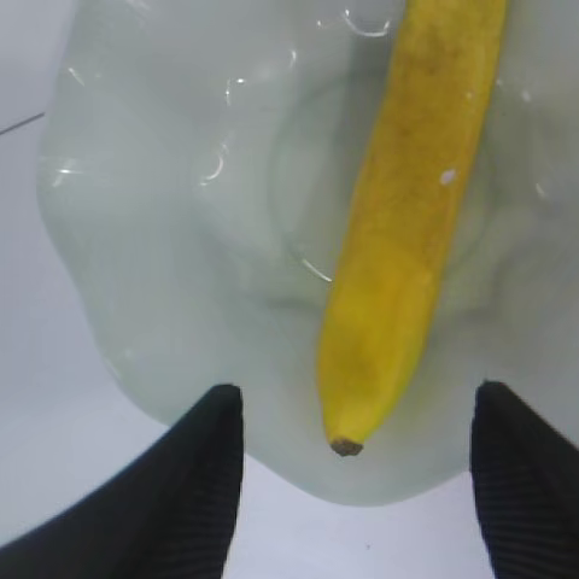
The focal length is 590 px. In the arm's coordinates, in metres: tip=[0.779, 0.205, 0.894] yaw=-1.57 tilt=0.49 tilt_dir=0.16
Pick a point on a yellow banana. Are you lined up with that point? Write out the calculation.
Yellow banana: pixel (413, 177)
Spot straight below the gripper: (367, 401)
Gap right in the image: about 0.013 m
Gap up in the image: about 0.069 m
Image right, in the arm's axes = (cos(yaw), sin(yaw)) = (cos(-1.57), sin(-1.57)) = (0.001, -1.000)
Image up, in the arm's axes = (-sin(yaw), cos(yaw)) = (1.000, 0.001)
Move = gap right * image right + gap up * image up = 0.013 * (0.001, -1.000) + 0.069 * (1.000, 0.001) = (0.069, -0.013) m
New position = tip + move = (0.779, 0.205) + (0.069, -0.013) = (0.848, 0.192) m
Length of the move = sqrt(0.069^2 + (-0.013)^2) = 0.070 m
Lined up (within 0.02 m)? 0.070 >= 0.02, so no
